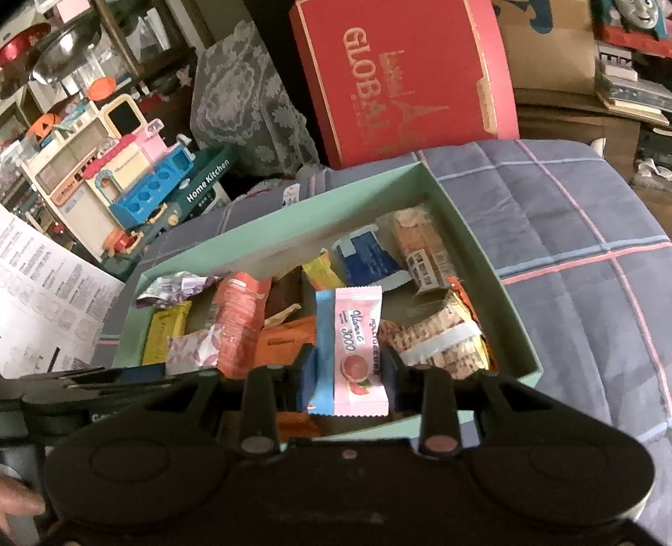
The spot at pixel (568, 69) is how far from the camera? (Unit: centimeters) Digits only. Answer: 36.9
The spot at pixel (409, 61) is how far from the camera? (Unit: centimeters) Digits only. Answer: 39.9
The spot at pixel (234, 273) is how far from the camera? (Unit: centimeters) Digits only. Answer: 33.0
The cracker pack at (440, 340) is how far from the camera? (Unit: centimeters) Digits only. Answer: 18.0
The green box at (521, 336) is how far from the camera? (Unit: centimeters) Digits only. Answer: 16.6
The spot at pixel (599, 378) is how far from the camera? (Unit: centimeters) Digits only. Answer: 16.8
